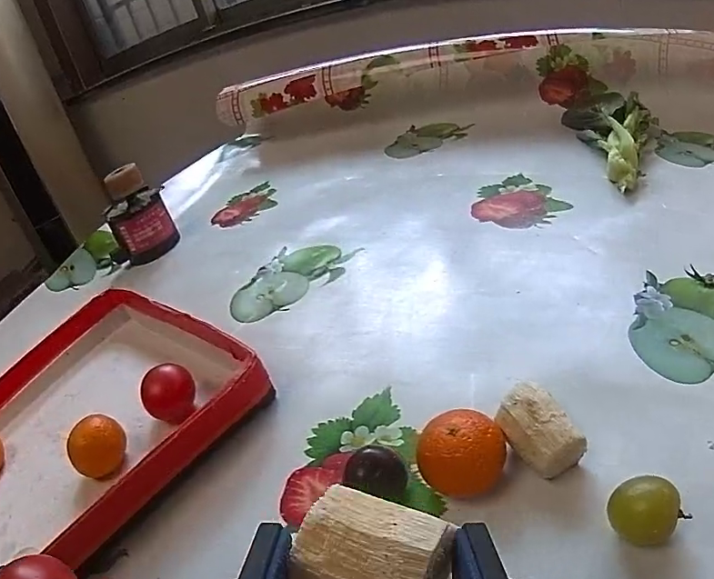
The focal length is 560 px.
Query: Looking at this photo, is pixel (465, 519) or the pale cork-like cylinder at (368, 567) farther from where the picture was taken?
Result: pixel (465, 519)
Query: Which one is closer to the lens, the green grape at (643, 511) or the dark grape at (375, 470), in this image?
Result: green grape
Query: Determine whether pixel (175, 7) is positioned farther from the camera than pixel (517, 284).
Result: yes
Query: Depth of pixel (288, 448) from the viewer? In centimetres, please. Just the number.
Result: 26.3
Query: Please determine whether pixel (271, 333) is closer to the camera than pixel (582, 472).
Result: no
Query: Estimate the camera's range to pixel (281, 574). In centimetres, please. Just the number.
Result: 10.0
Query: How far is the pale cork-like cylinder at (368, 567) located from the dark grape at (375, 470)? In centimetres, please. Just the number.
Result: 11.3
